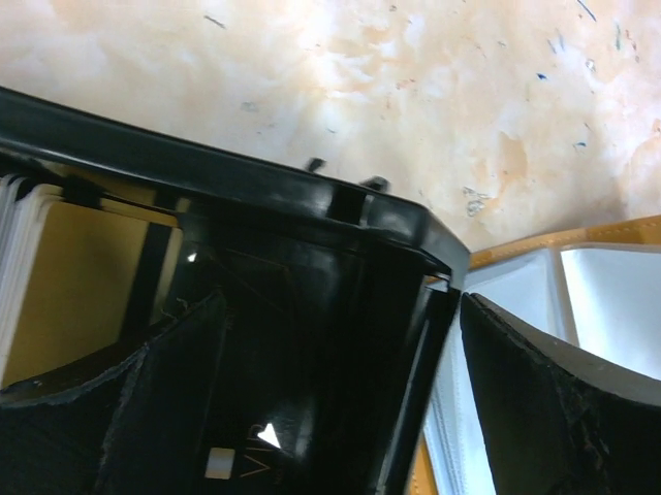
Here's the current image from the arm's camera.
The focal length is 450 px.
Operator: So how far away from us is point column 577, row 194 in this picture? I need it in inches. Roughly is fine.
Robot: Roughly 8 inches.
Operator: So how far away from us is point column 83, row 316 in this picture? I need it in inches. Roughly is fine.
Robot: Roughly 4 inches.
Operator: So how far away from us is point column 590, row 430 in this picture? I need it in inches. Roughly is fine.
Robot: Roughly 3 inches.
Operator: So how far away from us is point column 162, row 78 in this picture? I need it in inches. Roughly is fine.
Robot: Roughly 6 inches.
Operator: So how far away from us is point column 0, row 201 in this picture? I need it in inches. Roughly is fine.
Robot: Roughly 4 inches.
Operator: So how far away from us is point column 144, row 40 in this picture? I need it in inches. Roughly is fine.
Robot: Roughly 6 inches.
